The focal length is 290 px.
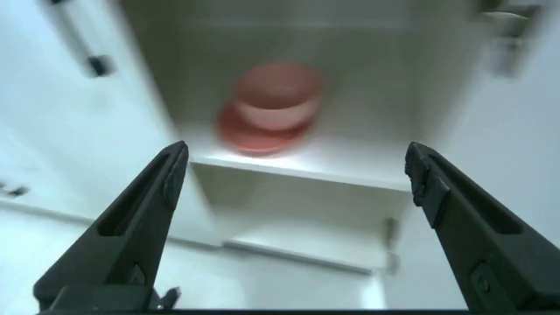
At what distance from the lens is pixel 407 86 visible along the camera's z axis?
0.510 m

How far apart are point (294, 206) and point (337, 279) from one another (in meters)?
0.205

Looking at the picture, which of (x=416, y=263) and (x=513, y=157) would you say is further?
(x=416, y=263)

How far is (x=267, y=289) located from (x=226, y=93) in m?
0.473

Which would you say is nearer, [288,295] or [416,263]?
[416,263]

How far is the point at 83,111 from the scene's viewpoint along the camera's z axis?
39.1 cm

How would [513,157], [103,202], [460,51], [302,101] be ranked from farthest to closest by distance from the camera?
[103,202] → [302,101] → [460,51] → [513,157]

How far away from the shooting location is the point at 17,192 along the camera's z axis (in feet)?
2.363

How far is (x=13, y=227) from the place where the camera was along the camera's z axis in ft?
2.878

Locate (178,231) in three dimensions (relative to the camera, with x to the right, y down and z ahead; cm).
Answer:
(-23.7, 16.8, 66.3)

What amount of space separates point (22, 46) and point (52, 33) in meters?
0.058

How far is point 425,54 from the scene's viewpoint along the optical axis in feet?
1.520

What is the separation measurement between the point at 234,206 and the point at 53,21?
505mm

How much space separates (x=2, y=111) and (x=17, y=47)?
0.167 meters

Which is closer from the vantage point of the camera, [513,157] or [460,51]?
[513,157]

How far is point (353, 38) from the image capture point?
2.056 ft

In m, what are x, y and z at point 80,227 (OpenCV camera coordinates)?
(-0.602, 0.203, 0.853)

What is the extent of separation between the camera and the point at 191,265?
29.47 inches

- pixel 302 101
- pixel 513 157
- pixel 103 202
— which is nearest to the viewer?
pixel 513 157

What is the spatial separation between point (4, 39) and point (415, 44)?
622 mm

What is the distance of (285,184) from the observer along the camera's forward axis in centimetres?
72.6

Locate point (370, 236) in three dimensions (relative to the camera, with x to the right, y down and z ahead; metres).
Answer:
(0.196, 0.169, 0.624)

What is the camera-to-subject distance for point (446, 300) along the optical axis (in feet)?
1.064
